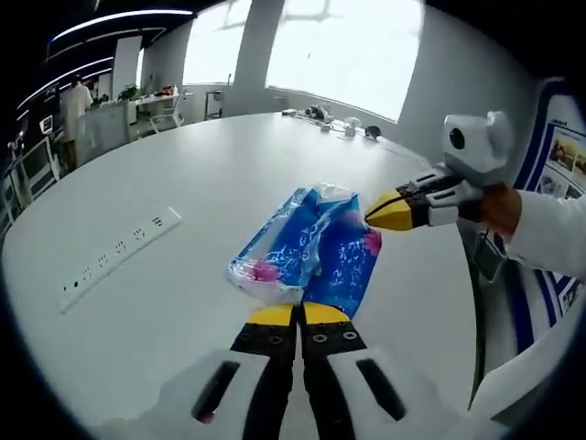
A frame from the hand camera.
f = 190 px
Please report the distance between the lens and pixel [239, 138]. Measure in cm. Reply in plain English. Pixel [239, 138] appears at a camera distance of 64.0 centimeters.
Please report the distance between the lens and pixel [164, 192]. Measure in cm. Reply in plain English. Pixel [164, 192] appears at a camera distance of 33.0 centimeters.
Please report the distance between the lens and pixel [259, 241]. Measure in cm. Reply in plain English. Pixel [259, 241] appears at a camera distance of 15.3 centimeters.
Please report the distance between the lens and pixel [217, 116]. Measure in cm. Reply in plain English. Pixel [217, 116] appears at a camera distance of 246.4 centimeters.
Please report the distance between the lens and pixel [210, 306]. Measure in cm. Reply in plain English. Pixel [210, 306] appears at a camera distance of 19.1 centimeters.
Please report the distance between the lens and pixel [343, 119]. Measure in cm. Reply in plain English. Pixel [343, 119] appears at a camera distance of 191.7 centimeters.
